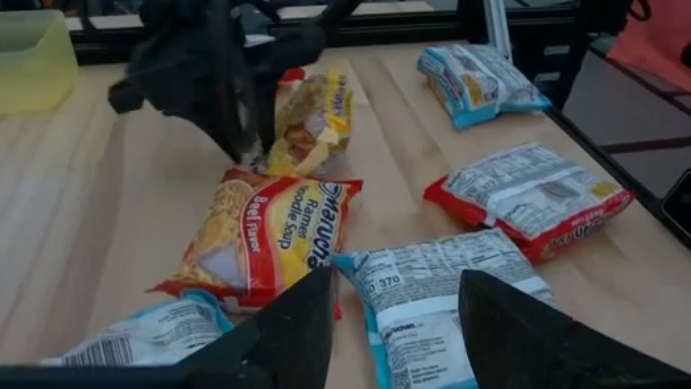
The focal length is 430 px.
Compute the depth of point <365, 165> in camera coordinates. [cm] 41.8 cm or so.
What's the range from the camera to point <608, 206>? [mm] It's about 329 mm away.
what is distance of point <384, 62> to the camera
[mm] I'd say 605 mm.
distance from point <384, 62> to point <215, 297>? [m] Roughly 0.437 m in a straight line.
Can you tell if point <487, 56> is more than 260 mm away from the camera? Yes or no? yes
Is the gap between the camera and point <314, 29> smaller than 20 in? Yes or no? yes
